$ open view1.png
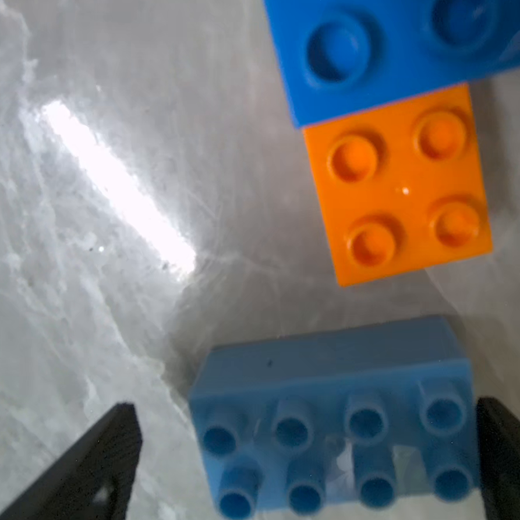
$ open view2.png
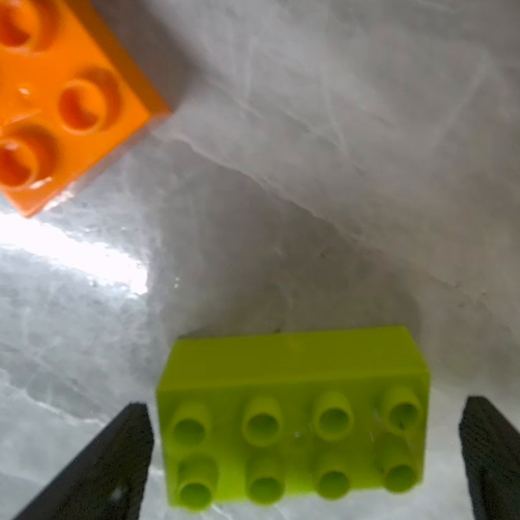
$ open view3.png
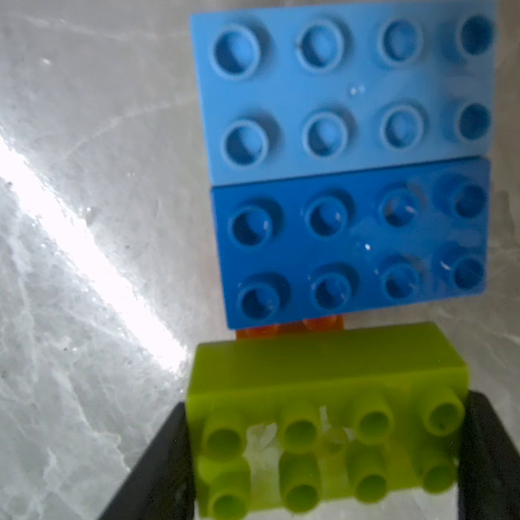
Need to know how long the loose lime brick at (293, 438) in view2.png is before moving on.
0.063 m

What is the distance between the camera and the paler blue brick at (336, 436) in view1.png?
0.087 m

